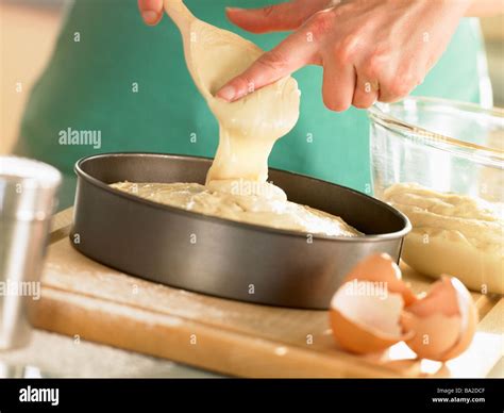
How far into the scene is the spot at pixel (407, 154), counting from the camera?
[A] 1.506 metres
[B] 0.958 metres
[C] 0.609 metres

B

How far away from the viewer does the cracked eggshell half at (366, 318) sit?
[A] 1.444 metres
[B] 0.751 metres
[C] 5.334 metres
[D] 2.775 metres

B

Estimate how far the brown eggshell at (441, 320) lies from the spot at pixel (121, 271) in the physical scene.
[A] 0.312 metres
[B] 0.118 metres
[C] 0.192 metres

C

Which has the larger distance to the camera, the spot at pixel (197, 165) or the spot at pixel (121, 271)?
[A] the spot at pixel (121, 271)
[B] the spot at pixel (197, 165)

B

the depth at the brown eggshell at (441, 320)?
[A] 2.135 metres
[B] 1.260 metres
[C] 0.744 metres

C

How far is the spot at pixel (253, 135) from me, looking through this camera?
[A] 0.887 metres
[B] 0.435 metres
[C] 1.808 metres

A

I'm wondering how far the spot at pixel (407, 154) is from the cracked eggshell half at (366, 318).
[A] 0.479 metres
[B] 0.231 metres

B

